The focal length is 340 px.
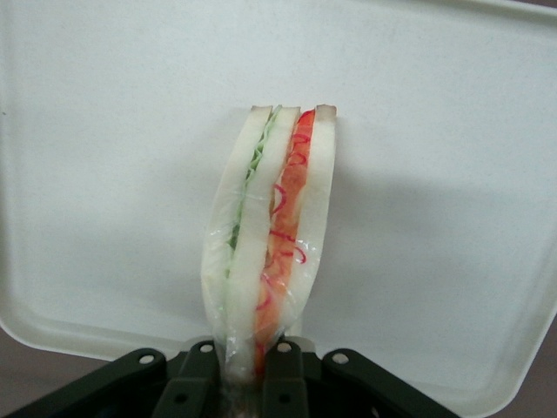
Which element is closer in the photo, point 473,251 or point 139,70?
point 139,70

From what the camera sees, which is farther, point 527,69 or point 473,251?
point 473,251

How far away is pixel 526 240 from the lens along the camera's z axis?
0.217m

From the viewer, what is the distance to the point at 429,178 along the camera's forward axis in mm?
207

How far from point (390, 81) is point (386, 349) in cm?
18.3

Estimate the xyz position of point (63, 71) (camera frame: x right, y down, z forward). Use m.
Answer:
(-0.128, -0.084, 0.198)

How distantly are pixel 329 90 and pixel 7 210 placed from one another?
0.738 feet

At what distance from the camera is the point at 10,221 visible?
0.749ft

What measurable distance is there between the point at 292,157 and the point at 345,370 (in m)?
0.087

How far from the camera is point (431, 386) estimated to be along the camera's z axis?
9.99 inches

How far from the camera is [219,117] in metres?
0.202

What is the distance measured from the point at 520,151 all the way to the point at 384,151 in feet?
0.266

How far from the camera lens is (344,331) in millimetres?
243

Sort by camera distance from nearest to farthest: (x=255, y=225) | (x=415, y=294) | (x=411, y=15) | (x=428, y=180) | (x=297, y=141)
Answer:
(x=255, y=225) < (x=297, y=141) < (x=411, y=15) < (x=428, y=180) < (x=415, y=294)

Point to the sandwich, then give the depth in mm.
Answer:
(271, 236), 130 mm

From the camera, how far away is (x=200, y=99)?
0.654ft

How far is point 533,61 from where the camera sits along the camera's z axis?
186mm

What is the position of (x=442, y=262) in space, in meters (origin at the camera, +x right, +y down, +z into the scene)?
(0.107, 0.033, 0.223)
